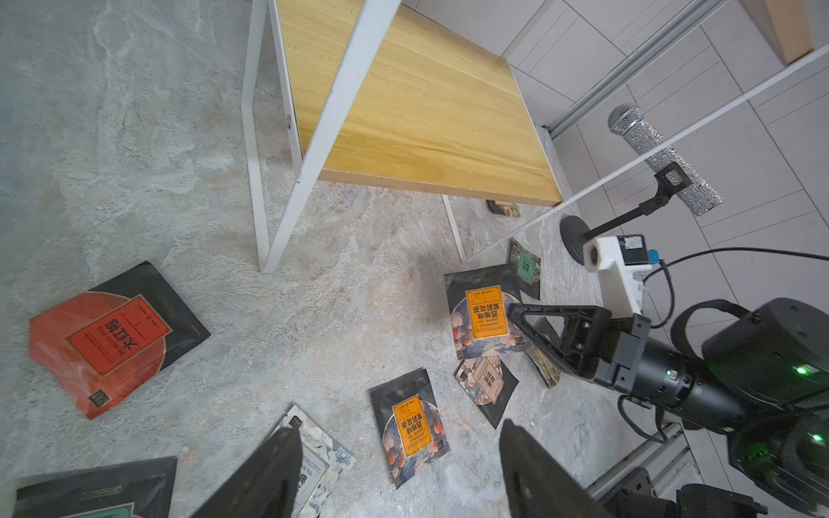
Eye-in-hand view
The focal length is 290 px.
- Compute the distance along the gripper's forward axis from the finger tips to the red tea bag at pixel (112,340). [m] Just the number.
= 0.112
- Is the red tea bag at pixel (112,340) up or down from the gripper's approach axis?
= down
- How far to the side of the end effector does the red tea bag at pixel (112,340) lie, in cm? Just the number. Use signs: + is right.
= -22.1
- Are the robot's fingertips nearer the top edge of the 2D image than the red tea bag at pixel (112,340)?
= no
